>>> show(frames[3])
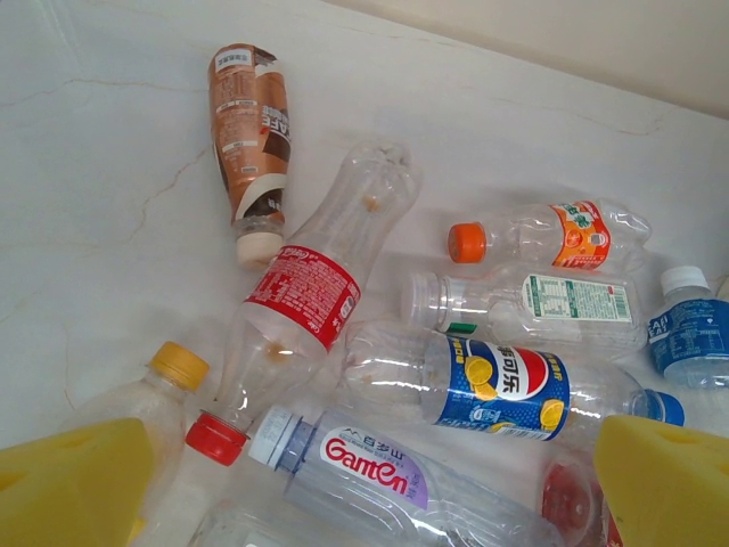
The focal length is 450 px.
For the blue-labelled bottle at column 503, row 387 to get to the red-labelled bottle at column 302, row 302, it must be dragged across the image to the left.
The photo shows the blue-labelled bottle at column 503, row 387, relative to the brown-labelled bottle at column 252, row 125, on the right.
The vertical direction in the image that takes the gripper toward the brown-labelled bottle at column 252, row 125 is up.
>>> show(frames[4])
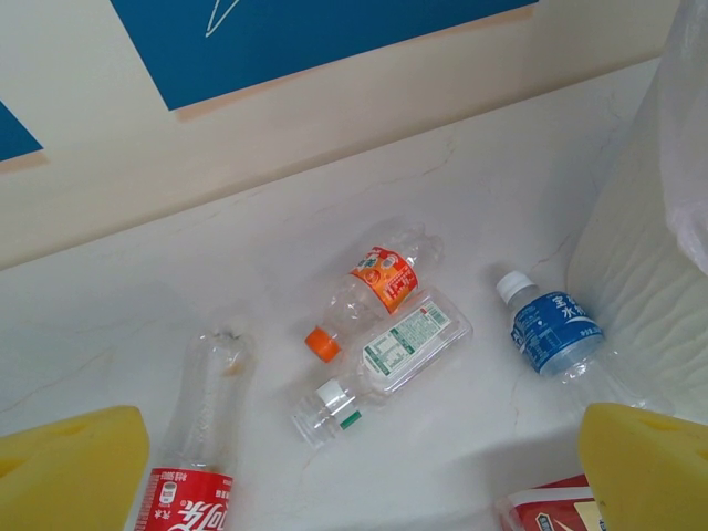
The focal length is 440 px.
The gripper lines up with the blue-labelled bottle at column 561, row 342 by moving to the right.
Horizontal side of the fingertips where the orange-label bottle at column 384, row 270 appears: right
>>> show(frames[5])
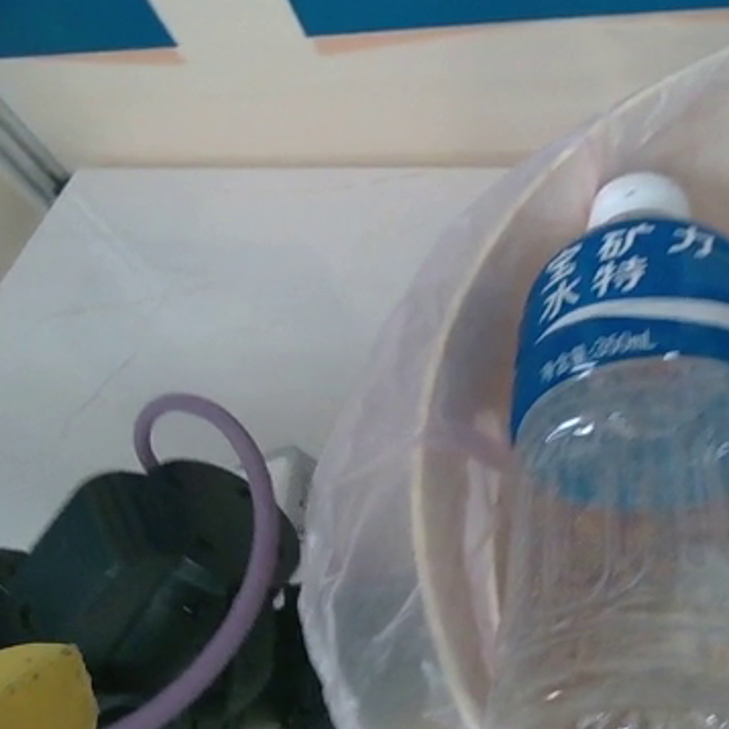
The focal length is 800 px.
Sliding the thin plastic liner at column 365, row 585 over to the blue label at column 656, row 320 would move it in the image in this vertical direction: up.
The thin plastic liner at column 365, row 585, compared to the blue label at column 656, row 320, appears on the left side in the image.
